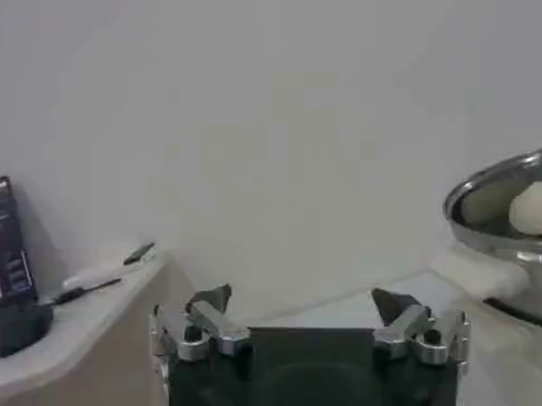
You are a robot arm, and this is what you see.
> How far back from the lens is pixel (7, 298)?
The camera is 74.3 centimeters from pixel (7, 298).
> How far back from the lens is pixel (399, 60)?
The camera is 62.4 centimeters from pixel (399, 60).
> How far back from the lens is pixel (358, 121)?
The camera is 65.7 centimeters from pixel (358, 121).
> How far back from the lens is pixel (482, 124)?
The camera is 62.5 centimeters from pixel (482, 124).
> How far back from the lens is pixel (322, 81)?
The camera is 65.0 centimeters from pixel (322, 81).
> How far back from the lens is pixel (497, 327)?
The camera is 30.9 centimeters from pixel (497, 327).
